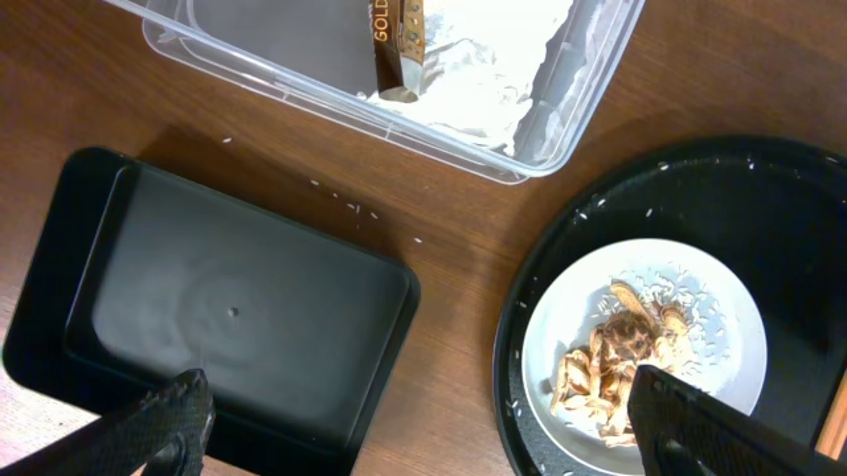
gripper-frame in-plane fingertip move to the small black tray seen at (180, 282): left by 19.8 cm and down by 11.3 cm
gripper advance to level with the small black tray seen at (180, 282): 22.5 cm
